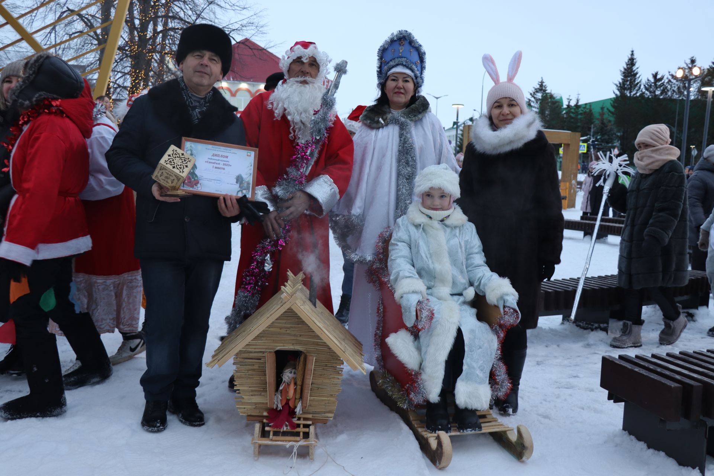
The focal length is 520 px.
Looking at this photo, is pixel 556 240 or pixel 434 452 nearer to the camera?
pixel 434 452

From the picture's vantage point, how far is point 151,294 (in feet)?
9.46

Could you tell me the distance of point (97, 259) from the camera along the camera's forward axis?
368cm

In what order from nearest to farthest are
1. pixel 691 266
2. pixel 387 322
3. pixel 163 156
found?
pixel 163 156, pixel 387 322, pixel 691 266

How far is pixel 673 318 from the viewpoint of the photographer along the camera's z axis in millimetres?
5164

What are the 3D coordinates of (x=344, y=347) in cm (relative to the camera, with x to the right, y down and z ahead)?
(-6, 58, 277)

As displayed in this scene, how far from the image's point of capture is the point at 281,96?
3307 millimetres

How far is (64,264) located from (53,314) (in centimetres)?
36

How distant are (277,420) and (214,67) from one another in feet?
6.50

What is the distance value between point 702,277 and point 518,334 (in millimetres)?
3943

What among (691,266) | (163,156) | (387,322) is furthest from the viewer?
(691,266)

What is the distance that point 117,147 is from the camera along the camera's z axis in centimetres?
286

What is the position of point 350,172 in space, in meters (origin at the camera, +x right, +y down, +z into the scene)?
(-0.05, -0.43, 3.43)

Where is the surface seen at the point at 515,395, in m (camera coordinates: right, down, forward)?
(1.05, 1.04, 3.45)

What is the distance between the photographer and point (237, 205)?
9.39 ft

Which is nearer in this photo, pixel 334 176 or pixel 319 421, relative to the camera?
pixel 319 421

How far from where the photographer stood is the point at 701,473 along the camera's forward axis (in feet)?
8.75

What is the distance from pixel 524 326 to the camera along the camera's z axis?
3.42 metres

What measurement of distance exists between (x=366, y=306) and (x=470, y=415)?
3.69 ft

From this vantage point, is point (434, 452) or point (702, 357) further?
point (702, 357)

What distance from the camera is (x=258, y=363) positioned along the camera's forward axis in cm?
284

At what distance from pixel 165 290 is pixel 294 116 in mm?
1314

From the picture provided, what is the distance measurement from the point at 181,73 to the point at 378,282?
5.78ft
